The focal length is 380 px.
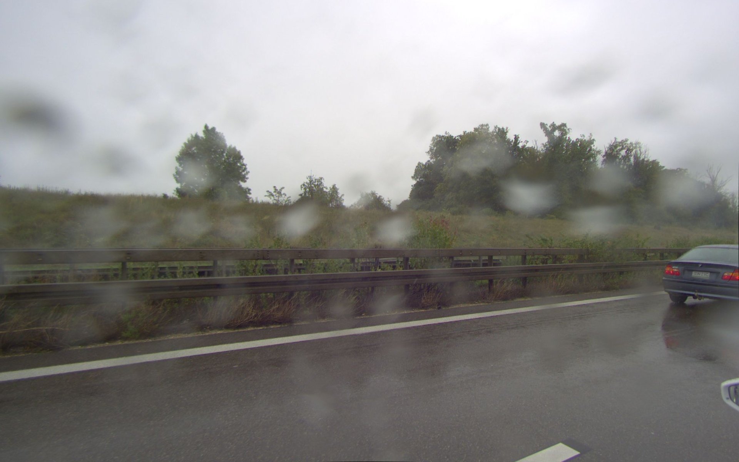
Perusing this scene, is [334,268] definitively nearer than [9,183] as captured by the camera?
Yes

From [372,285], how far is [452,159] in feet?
242

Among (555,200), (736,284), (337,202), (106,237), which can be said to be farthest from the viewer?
(555,200)

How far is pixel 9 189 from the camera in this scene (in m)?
28.5

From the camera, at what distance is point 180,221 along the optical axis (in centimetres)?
3051

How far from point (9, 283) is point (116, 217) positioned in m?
26.8

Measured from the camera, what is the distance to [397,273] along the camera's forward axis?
7957 mm

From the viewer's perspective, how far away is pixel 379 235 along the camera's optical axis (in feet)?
124

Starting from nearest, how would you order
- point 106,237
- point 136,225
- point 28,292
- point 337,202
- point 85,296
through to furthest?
point 28,292 → point 85,296 → point 106,237 → point 136,225 → point 337,202

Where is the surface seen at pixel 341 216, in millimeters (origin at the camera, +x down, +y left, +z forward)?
(-1798, 3209, 40248)

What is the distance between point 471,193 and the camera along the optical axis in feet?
244

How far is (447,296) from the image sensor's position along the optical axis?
8638 mm

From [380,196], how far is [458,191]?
96.6 feet

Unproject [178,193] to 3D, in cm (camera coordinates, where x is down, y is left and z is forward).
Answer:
(-368, 1842, 3594)

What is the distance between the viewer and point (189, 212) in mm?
32473

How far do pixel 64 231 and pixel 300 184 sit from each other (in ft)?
160

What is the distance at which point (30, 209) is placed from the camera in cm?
2712

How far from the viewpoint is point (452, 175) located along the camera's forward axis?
78423mm

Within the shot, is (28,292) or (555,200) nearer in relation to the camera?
(28,292)

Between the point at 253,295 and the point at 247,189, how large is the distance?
2146 inches

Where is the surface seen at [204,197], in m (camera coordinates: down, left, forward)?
(-3.27, 15.94, 35.92)

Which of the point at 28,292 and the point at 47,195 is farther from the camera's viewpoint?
the point at 47,195

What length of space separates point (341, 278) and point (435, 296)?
2183 mm
